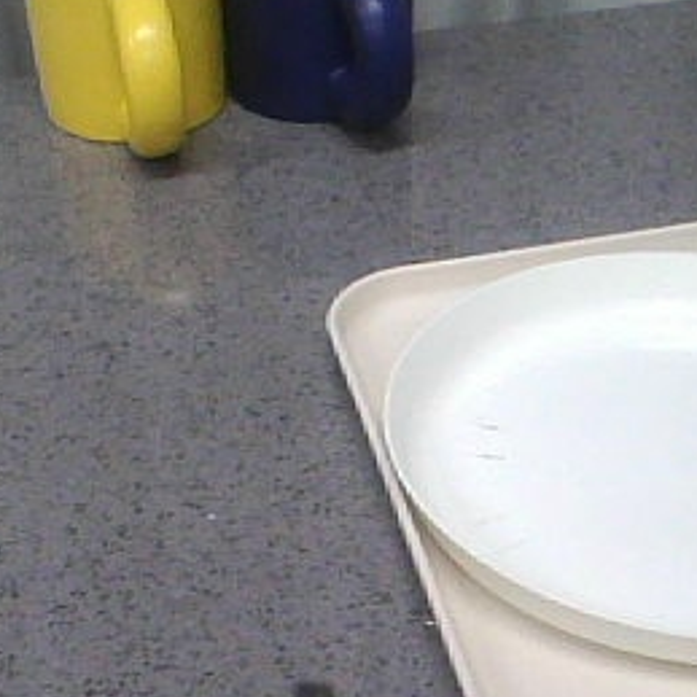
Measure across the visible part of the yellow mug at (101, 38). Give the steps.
True size ≈ 8.3 cm
Opposite edges: (32, 41), (220, 33)
Size in pixels = sqrt((220 - 32)^2 + (41 - 33)^2) = 188 px
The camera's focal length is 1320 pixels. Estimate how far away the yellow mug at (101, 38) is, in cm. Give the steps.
Depth = focal length * true size / size in pixels = 1320 * 8.3 / 188 = 58.3 cm
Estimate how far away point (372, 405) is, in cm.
43.6
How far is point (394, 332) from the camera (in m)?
0.468
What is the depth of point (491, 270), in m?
0.483
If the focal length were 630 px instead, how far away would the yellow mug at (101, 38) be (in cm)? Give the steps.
Depth = focal length * true size / size in pixels = 630 * 8.3 / 188 = 27.8 cm
